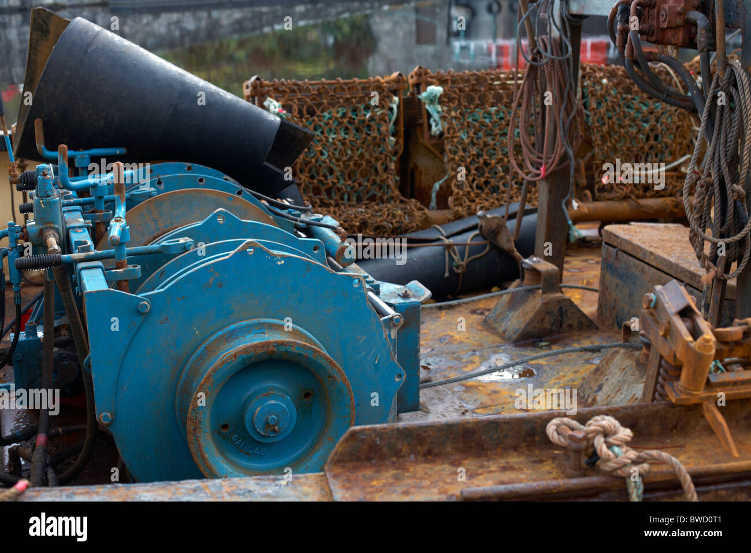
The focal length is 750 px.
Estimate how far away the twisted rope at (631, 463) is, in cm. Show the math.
Endpoints: (562, 417), (692, 501)
True size ≈ 35.9 cm
Size in the image = √((692 − 562)² + (501 − 417)²) = 155 px
Distance = focal length × true size / size in the image = 750 × 35.9 / 155 = 173.7 cm
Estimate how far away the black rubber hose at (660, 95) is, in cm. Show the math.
Endpoints: (625, 66), (691, 110)
True size ≈ 40.1 cm
Size in the image = √((691 − 625)² + (110 − 66)²) = 79 px
Distance = focal length × true size / size in the image = 750 × 40.1 / 79 = 380.7 cm
